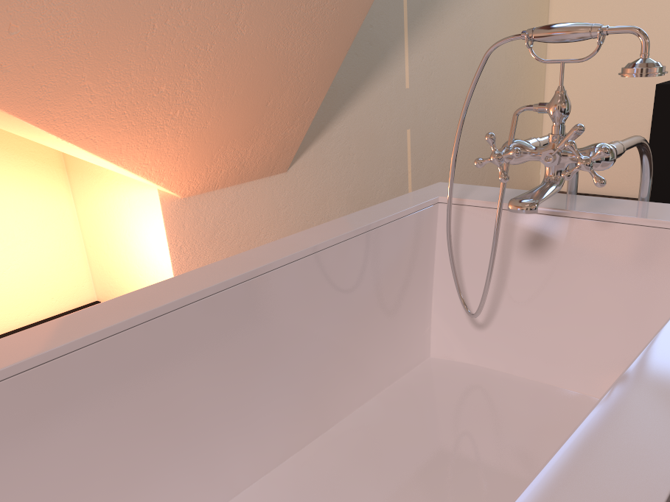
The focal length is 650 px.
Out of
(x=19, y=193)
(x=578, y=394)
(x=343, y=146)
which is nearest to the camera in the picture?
(x=578, y=394)

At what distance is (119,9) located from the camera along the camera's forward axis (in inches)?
56.8

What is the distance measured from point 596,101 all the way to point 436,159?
138 centimetres

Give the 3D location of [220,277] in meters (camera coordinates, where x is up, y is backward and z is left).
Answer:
(-0.04, -1.07, 0.19)

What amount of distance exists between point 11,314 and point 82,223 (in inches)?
16.3

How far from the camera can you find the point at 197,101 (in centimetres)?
185

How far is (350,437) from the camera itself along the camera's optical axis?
4.12 ft

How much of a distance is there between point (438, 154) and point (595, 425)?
286 centimetres

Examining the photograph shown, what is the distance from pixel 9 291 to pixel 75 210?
14.9 inches

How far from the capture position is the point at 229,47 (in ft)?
5.82

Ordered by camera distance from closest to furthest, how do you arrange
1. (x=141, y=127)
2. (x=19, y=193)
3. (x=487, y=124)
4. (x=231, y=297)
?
1. (x=231, y=297)
2. (x=141, y=127)
3. (x=19, y=193)
4. (x=487, y=124)

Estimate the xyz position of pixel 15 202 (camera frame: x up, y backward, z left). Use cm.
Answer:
(17, -230, 112)

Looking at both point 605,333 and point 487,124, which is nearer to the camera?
point 605,333

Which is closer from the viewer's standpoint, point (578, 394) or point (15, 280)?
point (578, 394)

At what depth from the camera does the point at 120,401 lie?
3.08 feet

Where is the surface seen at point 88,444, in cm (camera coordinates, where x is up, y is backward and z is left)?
(-27, -91, 34)

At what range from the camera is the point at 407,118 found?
3.11 m

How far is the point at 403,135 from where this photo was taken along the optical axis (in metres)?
3.10

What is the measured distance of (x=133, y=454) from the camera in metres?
0.97

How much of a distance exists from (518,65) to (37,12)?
315cm

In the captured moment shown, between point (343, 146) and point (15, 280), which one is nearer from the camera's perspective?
point (15, 280)

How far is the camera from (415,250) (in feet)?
4.90

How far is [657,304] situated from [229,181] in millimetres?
1480
